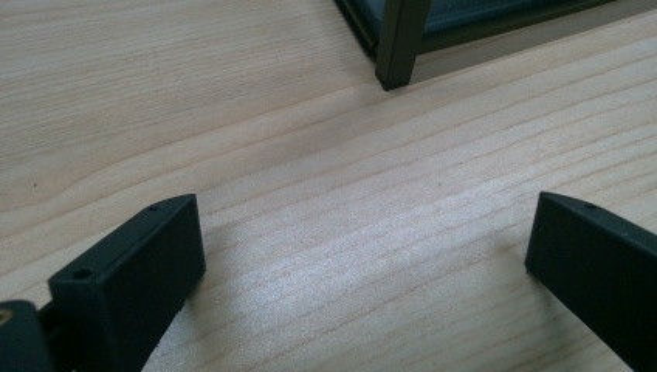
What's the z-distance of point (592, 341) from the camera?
7.5 cm

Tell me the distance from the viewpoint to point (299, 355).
7.3 cm

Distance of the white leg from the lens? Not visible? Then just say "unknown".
unknown

